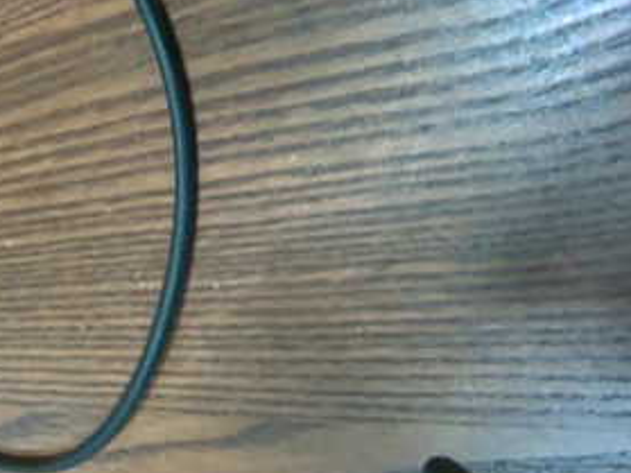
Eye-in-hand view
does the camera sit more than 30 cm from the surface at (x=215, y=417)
no

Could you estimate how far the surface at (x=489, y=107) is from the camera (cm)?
~12.3 cm

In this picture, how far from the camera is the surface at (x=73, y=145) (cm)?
~16.2 cm

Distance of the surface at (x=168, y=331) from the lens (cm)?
~16.1 cm

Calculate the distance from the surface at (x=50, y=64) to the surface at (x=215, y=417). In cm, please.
~8.8 cm

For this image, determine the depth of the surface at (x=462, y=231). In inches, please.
~5.1 in

